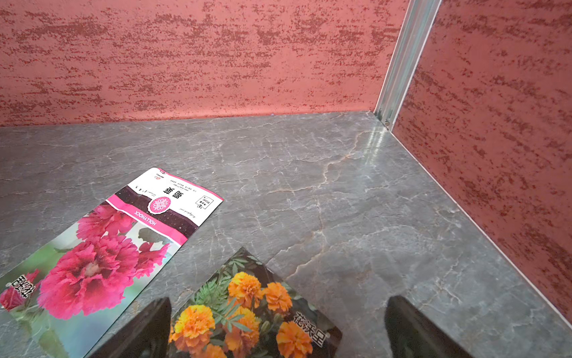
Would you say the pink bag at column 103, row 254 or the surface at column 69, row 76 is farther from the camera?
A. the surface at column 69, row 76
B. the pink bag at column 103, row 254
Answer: A. the surface at column 69, row 76
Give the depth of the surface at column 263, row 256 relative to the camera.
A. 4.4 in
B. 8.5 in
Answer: B. 8.5 in
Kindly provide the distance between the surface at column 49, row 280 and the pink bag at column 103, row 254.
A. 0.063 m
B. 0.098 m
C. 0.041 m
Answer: C. 0.041 m
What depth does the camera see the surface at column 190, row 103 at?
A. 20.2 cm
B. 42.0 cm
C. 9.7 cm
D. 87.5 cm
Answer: B. 42.0 cm
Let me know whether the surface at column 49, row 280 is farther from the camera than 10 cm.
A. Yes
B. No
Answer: A. Yes
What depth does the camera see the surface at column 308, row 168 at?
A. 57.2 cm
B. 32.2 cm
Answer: B. 32.2 cm
